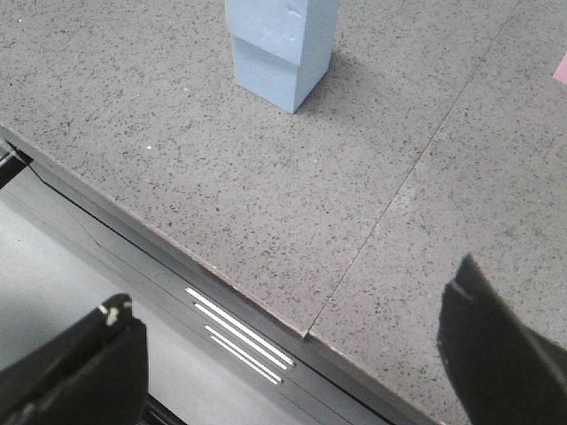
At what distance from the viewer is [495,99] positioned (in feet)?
1.253

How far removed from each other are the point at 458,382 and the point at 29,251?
1.280 m

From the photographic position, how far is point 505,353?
0.278ft

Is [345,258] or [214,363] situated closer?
[345,258]

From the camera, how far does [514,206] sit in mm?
335

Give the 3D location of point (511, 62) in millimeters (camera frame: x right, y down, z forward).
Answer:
(211, -128, 403)

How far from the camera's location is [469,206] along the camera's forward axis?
1.091 feet

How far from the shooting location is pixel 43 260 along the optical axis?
3.801ft

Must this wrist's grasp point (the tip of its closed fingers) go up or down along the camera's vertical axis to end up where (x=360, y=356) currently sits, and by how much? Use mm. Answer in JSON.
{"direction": "down", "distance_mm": 66}

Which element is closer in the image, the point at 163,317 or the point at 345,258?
the point at 345,258

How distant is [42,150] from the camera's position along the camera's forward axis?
0.332 metres

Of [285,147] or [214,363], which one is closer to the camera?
[285,147]

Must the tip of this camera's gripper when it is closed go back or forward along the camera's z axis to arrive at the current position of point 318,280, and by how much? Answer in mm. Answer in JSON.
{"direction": "forward", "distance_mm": 183}

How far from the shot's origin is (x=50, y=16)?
39.4 centimetres

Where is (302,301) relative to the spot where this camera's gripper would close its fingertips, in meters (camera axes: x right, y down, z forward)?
(0.012, 0.035, 0.176)

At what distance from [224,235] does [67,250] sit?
1.019 meters

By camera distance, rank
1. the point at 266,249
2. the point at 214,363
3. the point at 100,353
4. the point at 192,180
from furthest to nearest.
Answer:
the point at 214,363, the point at 192,180, the point at 266,249, the point at 100,353

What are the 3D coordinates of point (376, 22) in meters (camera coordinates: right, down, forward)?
(0.091, -0.170, 0.416)

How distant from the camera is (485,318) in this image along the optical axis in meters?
0.093

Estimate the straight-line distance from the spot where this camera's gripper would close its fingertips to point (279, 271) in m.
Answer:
0.185

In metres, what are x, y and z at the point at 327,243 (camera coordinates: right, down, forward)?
(0.033, 0.030, 0.312)

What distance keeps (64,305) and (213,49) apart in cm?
95.6

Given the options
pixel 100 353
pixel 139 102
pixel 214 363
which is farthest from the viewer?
pixel 214 363

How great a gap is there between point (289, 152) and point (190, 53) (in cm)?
13.2

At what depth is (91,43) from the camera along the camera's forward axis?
0.382 meters

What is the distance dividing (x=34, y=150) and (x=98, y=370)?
11.75 inches

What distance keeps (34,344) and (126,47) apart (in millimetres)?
950
